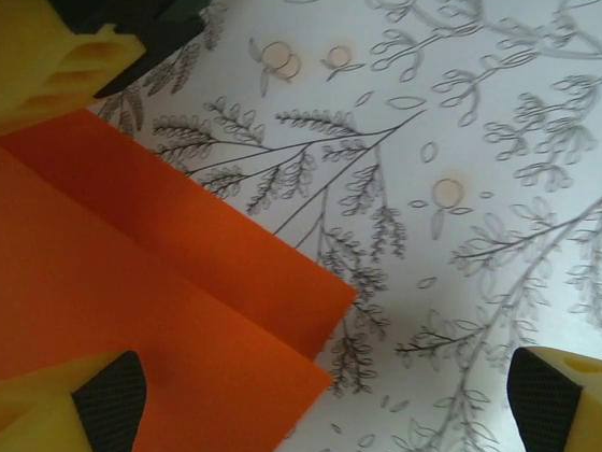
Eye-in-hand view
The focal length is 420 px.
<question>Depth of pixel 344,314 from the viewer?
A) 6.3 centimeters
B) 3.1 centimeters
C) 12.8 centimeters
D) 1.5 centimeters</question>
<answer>C)</answer>
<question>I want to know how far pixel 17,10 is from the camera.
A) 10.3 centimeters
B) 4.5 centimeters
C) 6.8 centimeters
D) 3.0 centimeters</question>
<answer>C)</answer>
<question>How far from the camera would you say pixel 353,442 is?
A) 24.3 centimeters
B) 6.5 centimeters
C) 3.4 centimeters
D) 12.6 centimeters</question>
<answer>D)</answer>
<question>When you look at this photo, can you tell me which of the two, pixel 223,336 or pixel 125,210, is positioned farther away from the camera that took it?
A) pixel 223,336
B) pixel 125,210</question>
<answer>B)</answer>
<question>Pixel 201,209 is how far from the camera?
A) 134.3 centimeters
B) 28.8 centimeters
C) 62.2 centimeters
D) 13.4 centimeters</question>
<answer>D)</answer>
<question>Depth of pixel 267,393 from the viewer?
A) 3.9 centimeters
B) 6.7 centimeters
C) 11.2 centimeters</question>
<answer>C)</answer>
